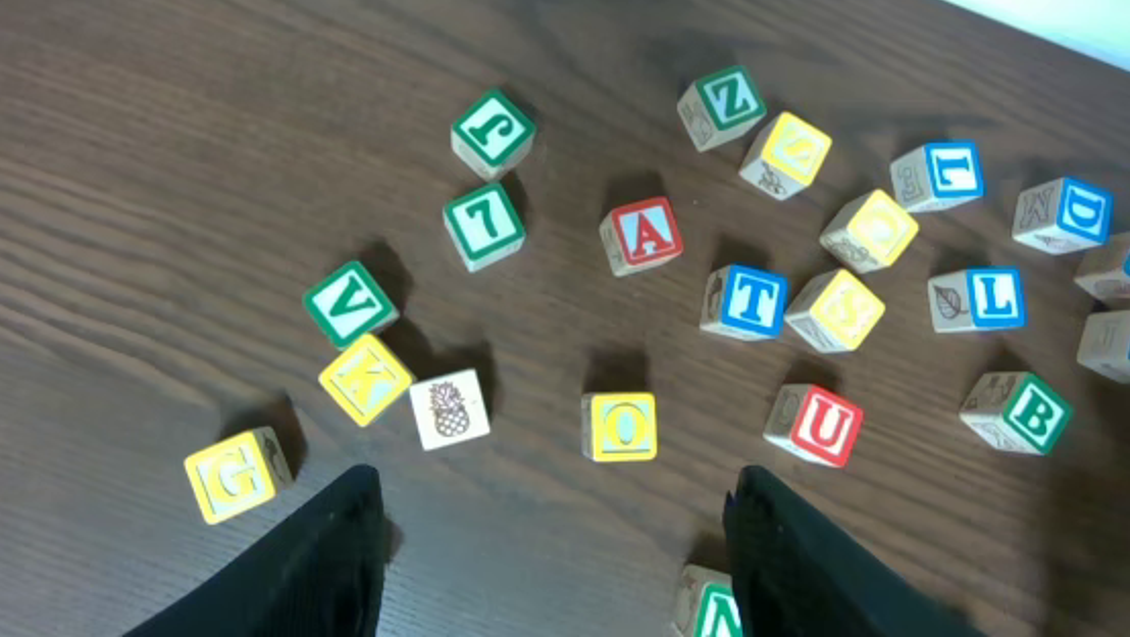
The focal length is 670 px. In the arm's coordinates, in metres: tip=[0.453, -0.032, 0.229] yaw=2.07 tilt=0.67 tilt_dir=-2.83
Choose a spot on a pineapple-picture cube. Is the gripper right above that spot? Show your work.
Pineapple-picture cube: pixel (445, 399)
Spot straight below the gripper: (480, 435)
Error right in the picture ≈ -0.016 m
Error up in the picture ≈ 0.016 m
Picture right, in the arm's axes = (cos(yaw), sin(yaw)) = (cos(2.07), sin(2.07)) = (-0.479, 0.878)
Picture up, in the arm's axes = (-sin(yaw), cos(yaw)) = (-0.878, -0.479)
Move = error right * picture right + error up * picture up = -0.016 * (-0.479, 0.878) + 0.016 * (-0.878, -0.479) = (-0.006, -0.022) m
New position = tip + move = (0.453, -0.032) + (-0.006, -0.022) = (0.447, -0.054) m
Length of the move = sqrt((-0.006)^2 + (-0.022)^2) = 0.023 m
Lined up (within 0.02 m)? 0.023 >= 0.02, so no
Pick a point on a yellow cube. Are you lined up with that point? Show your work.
Yellow cube: pixel (617, 411)
Spot straight below the gripper: (480, 435)
Error right in the picture ≈ 0.062 m
Error up in the picture ≈ 0.011 m
Picture right, in the arm's axes = (cos(yaw), sin(yaw)) = (cos(2.07), sin(2.07)) = (-0.479, 0.878)
Picture up, in the arm's axes = (-sin(yaw), cos(yaw)) = (-0.878, -0.479)
Move = error right * picture right + error up * picture up = 0.062 * (-0.479, 0.878) + 0.011 * (-0.878, -0.479) = (-0.039, 0.049) m
New position = tip + move = (0.453, -0.032) + (-0.039, 0.049) = (0.414, 0.017) m
Length of the move = sqrt((-0.039)^2 + 0.049^2) = 0.063 m
Lined up (within 0.02 m)? 0.063 >= 0.02, so no
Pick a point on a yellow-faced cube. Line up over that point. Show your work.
Yellow-faced cube: pixel (368, 378)
Spot straight below the gripper: (480, 435)
Error right in the picture ≈ -0.051 m
Error up in the picture ≈ 0.024 m
Picture right, in the arm's axes = (cos(yaw), sin(yaw)) = (cos(2.07), sin(2.07)) = (-0.479, 0.878)
Picture up, in the arm's axes = (-sin(yaw), cos(yaw)) = (-0.878, -0.479)
Move = error right * picture right + error up * picture up = -0.051 * (-0.479, 0.878) + 0.024 * (-0.878, -0.479) = (0.003, -0.056) m
New position = tip + move = (0.453, -0.032) + (0.003, -0.056) = (0.456, -0.088) m
Length of the move = sqrt(0.003^2 + (-0.056)^2) = 0.056 m
Lined up before the move (within 0.02 m)? 0.056 >= 0.02, so no
